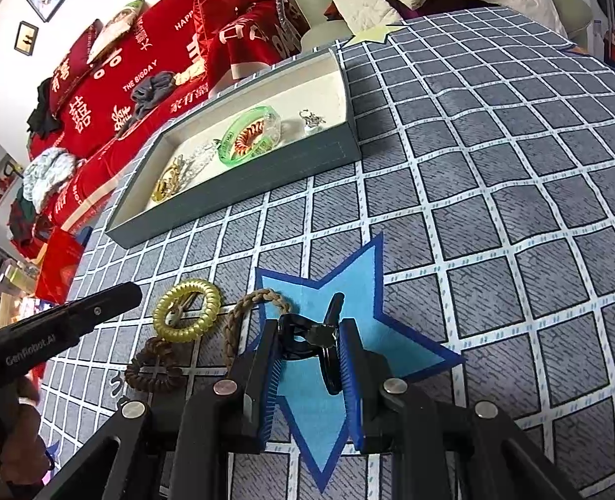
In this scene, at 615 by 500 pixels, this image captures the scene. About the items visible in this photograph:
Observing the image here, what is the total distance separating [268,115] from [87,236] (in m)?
0.609

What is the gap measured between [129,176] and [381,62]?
17.55 inches

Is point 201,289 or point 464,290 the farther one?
point 201,289

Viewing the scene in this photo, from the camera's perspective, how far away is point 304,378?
14.7cm

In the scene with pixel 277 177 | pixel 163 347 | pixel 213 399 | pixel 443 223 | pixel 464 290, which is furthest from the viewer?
pixel 277 177

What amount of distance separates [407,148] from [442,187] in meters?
0.049

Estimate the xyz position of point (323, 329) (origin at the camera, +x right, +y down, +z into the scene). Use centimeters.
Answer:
(0.7, 3.2, 12.1)

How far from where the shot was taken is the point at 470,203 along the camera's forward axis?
16.0cm

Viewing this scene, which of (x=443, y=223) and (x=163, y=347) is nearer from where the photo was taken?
(x=443, y=223)

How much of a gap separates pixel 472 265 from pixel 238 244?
165 mm

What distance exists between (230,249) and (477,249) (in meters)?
0.173

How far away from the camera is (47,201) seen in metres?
1.641

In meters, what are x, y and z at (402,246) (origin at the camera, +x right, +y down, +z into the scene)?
(0.053, -0.002, 0.166)

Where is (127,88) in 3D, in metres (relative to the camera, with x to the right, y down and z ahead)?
(-1.100, -0.990, 1.439)

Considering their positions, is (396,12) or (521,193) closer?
(521,193)

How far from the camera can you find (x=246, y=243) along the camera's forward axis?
0.225 metres

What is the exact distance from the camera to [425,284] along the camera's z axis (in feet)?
0.485

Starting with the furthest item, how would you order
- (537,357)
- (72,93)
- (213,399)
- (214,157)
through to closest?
(72,93), (214,157), (537,357), (213,399)

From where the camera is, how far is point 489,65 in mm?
230

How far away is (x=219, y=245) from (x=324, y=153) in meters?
0.110

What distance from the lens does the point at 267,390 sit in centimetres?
7.8

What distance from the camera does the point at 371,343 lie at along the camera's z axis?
5.63 inches

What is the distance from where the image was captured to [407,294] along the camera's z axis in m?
0.150
